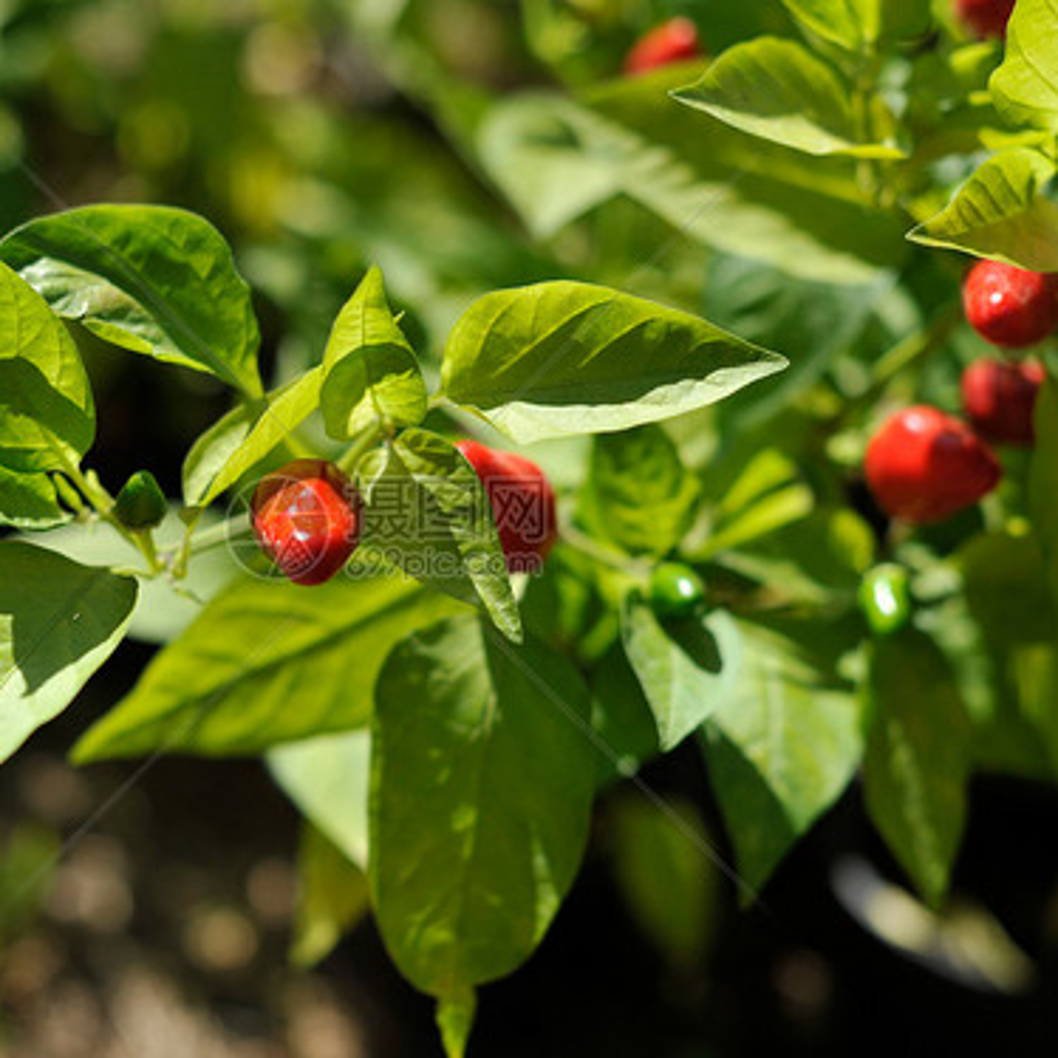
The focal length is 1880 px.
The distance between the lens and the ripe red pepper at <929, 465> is 273 millimetres.
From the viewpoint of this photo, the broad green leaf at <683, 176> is 286 millimetres away.
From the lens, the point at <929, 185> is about 279 millimetres away.
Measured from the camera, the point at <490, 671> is 259 millimetres away.
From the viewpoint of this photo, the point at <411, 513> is 231 millimetres away.
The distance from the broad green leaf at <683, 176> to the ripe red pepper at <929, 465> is 57 millimetres.
